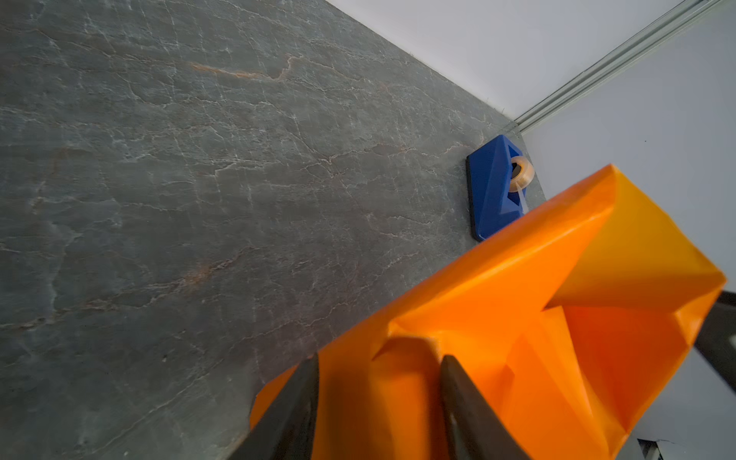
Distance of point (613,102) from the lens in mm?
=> approx. 583 millimeters
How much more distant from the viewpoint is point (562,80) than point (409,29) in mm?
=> approx. 188 millimeters
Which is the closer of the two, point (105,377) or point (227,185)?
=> point (105,377)
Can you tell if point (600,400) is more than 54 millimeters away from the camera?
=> yes
